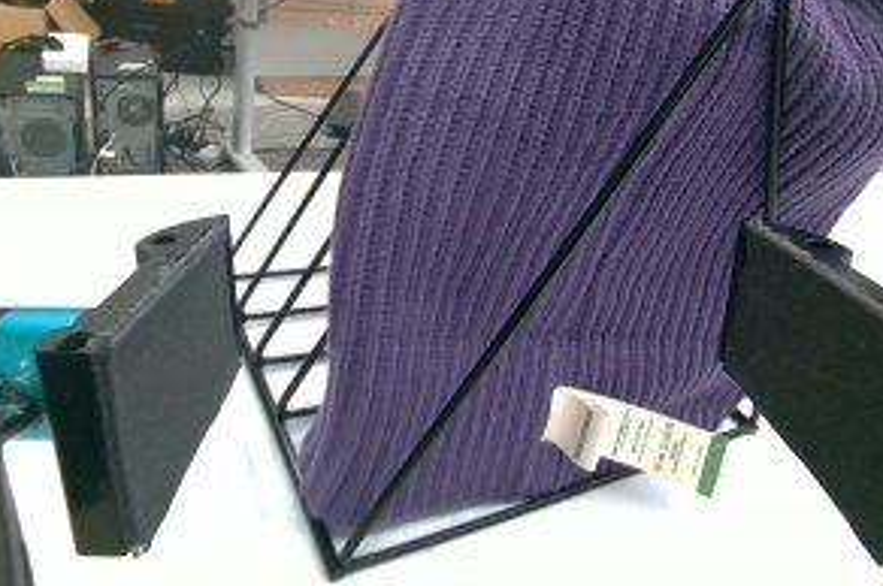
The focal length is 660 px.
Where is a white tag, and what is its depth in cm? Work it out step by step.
Pixel: (636, 439)
Edges: (549, 421), (722, 464)
Size in pixels = √((722 − 549)² + (464 − 421)²) = 178 px
True size ≈ 5.8 cm
Distance from the camera = focal length × true size ÷ size in pixels = 660 × 5.8 ÷ 178 = 21.5 cm
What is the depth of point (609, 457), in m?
0.22
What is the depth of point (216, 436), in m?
0.23
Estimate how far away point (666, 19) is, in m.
0.17
